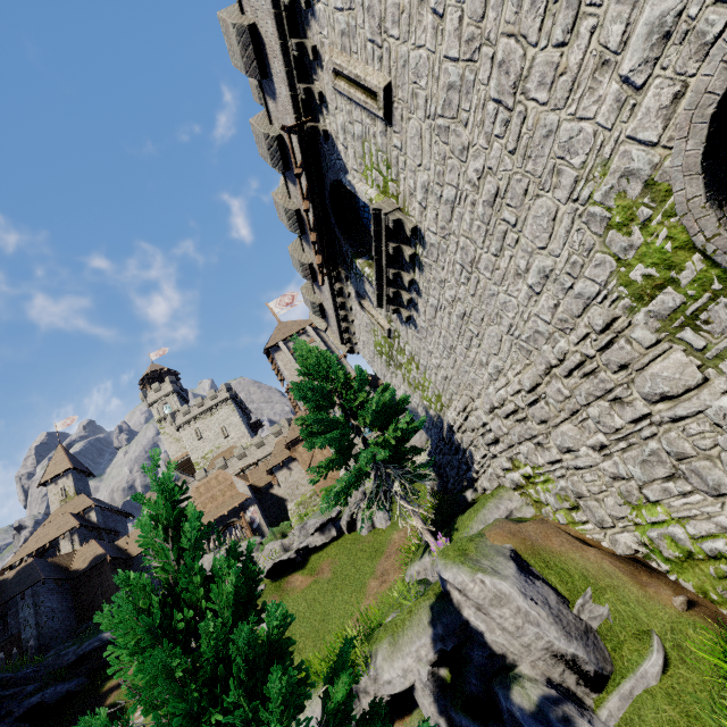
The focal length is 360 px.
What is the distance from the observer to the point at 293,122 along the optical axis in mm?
11719

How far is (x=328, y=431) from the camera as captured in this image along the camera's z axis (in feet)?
42.4

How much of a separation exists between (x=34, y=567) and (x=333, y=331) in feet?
103

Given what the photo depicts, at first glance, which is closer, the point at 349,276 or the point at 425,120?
the point at 425,120

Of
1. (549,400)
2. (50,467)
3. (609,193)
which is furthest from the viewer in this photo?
(50,467)

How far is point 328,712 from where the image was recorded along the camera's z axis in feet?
13.6

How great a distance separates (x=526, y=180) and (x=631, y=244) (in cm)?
199

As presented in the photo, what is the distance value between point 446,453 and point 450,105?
12.1m

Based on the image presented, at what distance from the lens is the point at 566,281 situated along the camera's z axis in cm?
652

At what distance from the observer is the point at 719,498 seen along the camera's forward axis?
541cm

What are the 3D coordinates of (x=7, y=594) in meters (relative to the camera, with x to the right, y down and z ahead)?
(-26.94, 17.49, 27.50)

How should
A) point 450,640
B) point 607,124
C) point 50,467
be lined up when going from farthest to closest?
point 50,467
point 450,640
point 607,124

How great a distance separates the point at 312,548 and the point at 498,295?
18.5 meters

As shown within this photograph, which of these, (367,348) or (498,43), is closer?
(498,43)

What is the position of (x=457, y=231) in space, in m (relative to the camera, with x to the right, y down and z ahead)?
(2.15, -3.03, 8.32)

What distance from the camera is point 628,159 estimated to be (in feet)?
15.5

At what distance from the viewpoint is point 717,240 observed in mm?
4289

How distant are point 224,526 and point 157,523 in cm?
3462

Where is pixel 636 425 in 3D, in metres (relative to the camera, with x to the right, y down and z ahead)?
(4.75, 1.08, 6.32)

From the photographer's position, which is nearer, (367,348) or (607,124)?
(607,124)

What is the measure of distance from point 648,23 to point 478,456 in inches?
426

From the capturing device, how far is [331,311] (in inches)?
790

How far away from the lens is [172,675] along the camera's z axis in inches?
129
